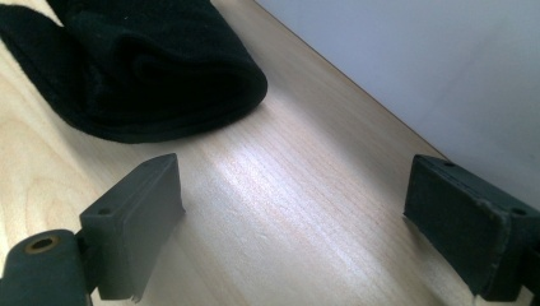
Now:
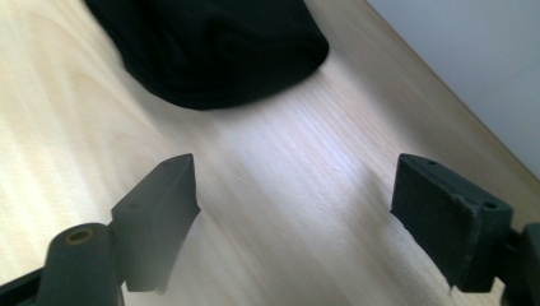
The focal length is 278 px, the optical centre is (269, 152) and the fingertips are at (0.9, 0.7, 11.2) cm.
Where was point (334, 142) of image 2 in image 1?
[279, 175]
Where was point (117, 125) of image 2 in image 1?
[40, 168]
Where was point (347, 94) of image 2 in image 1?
[292, 127]
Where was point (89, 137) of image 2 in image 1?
[5, 182]
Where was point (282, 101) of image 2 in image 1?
[222, 136]
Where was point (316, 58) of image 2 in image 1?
[256, 90]
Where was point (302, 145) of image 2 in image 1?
[243, 181]
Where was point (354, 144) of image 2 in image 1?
[301, 177]
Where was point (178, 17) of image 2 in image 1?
[94, 40]
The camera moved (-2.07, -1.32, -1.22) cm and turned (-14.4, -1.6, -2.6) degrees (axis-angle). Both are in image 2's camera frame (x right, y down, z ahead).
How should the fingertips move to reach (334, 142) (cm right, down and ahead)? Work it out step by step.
Match in image 1: (279, 175)
Lens distortion: small
With the camera's turn undone = (279, 175) rotated by (14.4, 1.6, 2.6) degrees = (288, 105)
Shift in x = 288 − 334 = -46 px
Pixels from centre = 288 − 269 = 19 px
Depth = (focal length × move right − pixels from centre × move ahead) / shift = (278 × (-2.07) − 19 × (-1.22)) / (-46) = (-575.46 − (-23.18)) / (-46) = -552.28 / (-46) = 12.0 cm
Right of the camera = (x − centre x) × depth / focal length = (334 − 269) × 12.0 / 278 = 2.8 cm
Down from the camera = (y − centre y) × depth / focal length = (142 − 152) × 12.0 / 278 = -0.4 cm
From the fingertips = (right, down, depth) − fingertips = (2.8, -0.4, 12.0) − (0.9, 0.7, 11.2) = (1.9, -1.1, 0.8) cm
Would the fingertips close on that exact spot? maybe
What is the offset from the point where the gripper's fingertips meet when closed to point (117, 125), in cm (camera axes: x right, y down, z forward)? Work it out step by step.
Match in image 1: (40, 168)
Lens distortion: small
With the camera's turn undone = (40, 168) rotated by (14.4, 1.6, 2.6) degrees = (49, 88)
Shift in x = 49 − 117 = -68 px
Pixels from centre = 49 − 269 = -220 px
Depth = (focal length × move right − pixels from centre × move ahead) / shift = (278 × (-2.07) − (-220) × (-1.22)) / (-68) = (-575.46 − 268.4) / (-68) = -843.86 / (-68) = 12.4 cm
Right of the camera = (x − centre x) × depth / focal length = (117 − 269) × 12.4 / 278 = -6.8 cm
Down from the camera = (y − centre y) × depth / focal length = (125 − 152) × 12.4 / 278 = -1.2 cm
From the fingertips = (right, down, depth) − fingertips = (-6.8, -1.2, 12.4) − (0.9, 0.7, 11.2) = (-7.7, -1.9, 1.2) cm
Would the fingertips close on that exact spot? no
